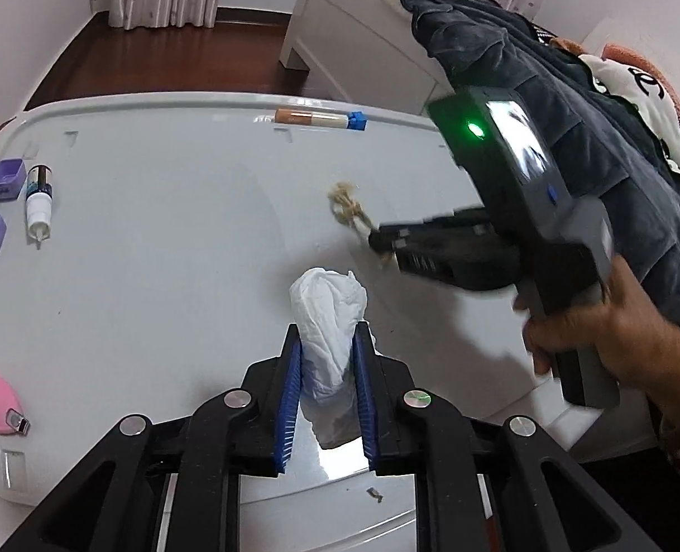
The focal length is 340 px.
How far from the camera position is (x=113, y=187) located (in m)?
0.230

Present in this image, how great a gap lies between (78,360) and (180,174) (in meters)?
0.175

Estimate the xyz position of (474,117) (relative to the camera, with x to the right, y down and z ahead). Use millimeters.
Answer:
(63, -72, 139)

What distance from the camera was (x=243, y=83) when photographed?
1133 mm

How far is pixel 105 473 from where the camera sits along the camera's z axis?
0.173ft

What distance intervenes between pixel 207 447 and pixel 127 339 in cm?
14.9

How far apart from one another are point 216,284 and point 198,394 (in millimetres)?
75

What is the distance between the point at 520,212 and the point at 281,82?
1.337 meters

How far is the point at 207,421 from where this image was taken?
0.071 metres

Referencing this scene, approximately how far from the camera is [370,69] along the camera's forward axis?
77.7 centimetres

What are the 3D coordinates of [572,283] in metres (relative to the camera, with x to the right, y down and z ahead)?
(0.111, 0.005, 0.137)

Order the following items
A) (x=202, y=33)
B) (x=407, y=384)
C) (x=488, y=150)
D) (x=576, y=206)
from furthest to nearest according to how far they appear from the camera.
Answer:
(x=202, y=33), (x=576, y=206), (x=488, y=150), (x=407, y=384)

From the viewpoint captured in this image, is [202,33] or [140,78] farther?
[202,33]

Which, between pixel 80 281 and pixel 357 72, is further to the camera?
pixel 357 72

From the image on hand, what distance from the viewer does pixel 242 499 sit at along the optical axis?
0.149m

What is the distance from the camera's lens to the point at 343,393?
4.25 inches

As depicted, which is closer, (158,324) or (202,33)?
(158,324)

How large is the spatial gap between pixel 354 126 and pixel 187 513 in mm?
402

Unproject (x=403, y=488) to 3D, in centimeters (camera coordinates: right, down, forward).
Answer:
(3.9, 12.9, 17.7)

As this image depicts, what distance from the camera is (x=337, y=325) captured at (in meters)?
0.112

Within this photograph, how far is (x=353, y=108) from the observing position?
406 mm

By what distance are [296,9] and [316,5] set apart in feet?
0.674

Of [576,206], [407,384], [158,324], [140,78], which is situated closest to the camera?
[407,384]
